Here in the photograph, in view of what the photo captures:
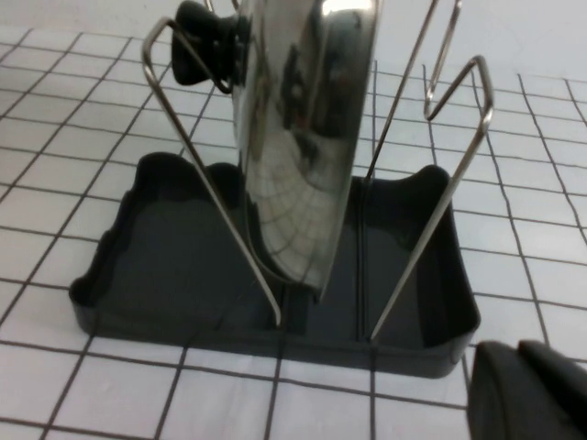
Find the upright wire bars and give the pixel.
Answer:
[208, 186]

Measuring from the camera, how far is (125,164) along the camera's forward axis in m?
0.412

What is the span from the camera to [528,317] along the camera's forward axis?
0.347 metres

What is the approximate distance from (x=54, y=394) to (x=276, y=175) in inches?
6.79

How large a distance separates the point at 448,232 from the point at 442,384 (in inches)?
3.77

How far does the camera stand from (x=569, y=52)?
55.3 cm

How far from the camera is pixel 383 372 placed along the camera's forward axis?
303 mm

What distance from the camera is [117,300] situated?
1.042ft

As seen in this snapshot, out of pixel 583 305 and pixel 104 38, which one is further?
pixel 104 38

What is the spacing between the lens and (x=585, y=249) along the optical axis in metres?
0.400

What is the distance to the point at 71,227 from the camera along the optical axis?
358 mm

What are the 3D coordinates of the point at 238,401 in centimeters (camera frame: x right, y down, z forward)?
(-2.7, 8.6, 28.1)

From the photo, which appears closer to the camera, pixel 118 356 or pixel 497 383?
pixel 497 383

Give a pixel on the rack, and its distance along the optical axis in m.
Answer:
[183, 267], 0.341 m

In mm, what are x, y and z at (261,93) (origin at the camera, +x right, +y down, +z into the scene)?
(-9, -43, 172)

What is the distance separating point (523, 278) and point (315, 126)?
0.855 ft

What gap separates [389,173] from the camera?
17.46 inches

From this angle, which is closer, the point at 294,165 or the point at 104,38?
the point at 294,165

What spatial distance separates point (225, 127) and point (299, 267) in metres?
0.275
